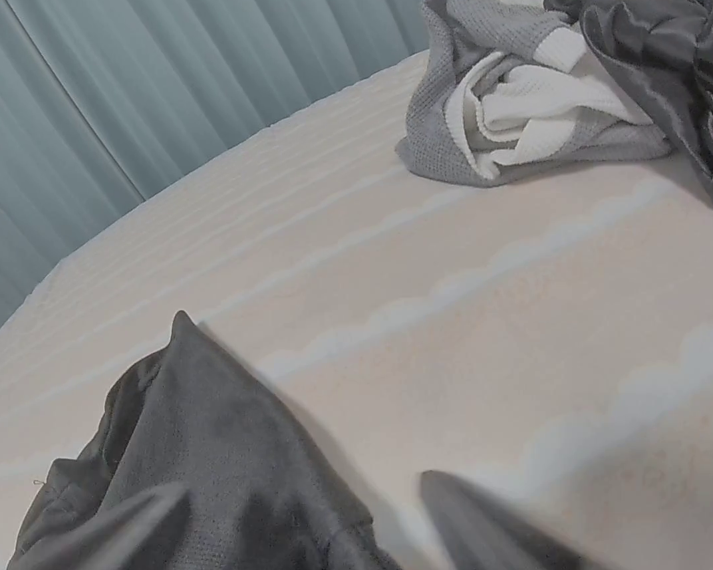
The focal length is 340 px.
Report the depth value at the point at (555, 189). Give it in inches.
7 inches.

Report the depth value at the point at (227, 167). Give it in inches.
26 inches.

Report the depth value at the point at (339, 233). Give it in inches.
9 inches.

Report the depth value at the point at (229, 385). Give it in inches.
4 inches.

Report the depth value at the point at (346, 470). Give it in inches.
4 inches.

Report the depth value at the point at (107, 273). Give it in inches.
17 inches.

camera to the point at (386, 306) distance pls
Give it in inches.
6 inches.

